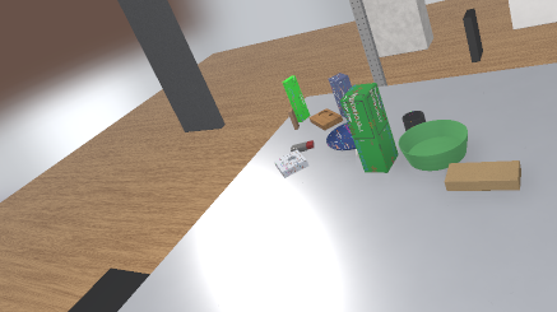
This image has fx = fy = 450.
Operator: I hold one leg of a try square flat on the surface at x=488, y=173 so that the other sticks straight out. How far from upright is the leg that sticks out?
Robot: 1°
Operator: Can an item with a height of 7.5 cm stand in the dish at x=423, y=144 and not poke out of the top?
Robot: no
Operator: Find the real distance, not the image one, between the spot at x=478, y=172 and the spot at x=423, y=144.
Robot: 17.9 cm
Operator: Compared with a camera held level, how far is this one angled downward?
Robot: 26°
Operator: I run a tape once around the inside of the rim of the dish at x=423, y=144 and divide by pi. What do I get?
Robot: 13.2 cm
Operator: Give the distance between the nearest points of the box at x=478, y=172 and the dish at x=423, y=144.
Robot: 1.3 cm
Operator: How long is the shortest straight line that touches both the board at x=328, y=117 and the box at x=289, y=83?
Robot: 3.2 cm
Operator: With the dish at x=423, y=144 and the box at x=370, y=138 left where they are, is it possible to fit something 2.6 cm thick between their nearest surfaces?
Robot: no
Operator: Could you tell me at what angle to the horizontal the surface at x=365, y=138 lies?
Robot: 90°
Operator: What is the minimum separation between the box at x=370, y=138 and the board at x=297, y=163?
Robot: 15.5 cm
